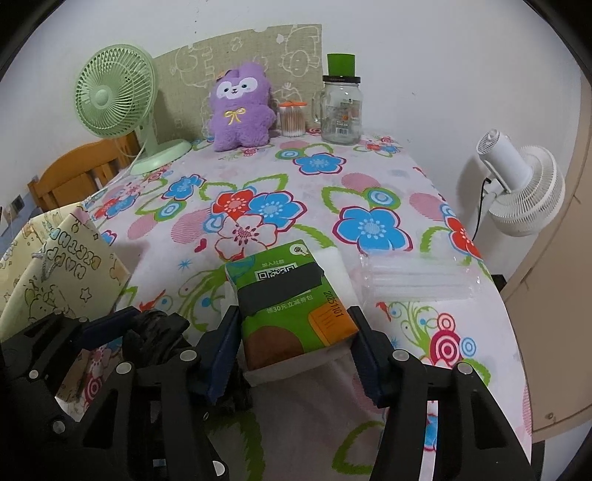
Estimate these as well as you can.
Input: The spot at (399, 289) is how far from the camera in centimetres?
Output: 16.8
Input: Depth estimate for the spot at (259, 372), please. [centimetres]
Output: 9.0
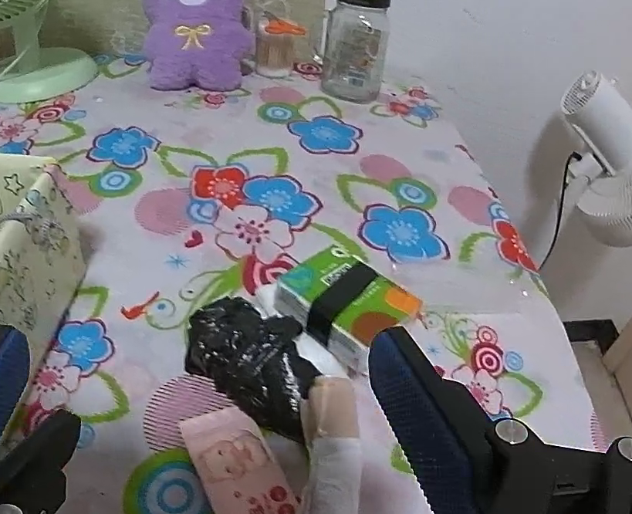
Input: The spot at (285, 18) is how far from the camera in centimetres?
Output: 64.5
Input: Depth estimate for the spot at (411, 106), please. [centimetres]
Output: 61.3
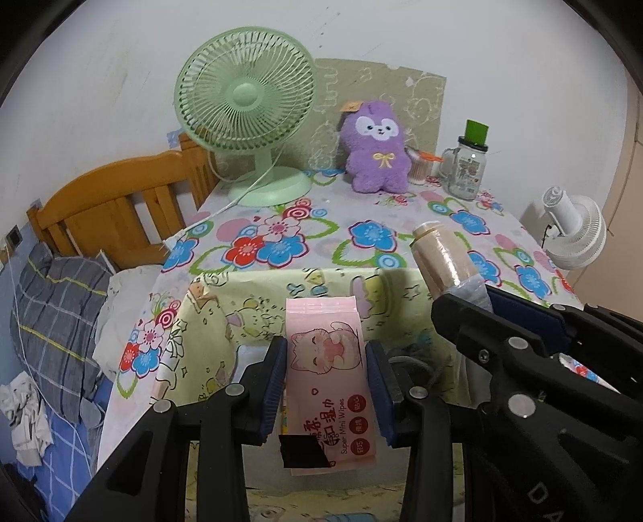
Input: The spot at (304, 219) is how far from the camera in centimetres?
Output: 40.0
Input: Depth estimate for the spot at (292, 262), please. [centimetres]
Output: 32.2
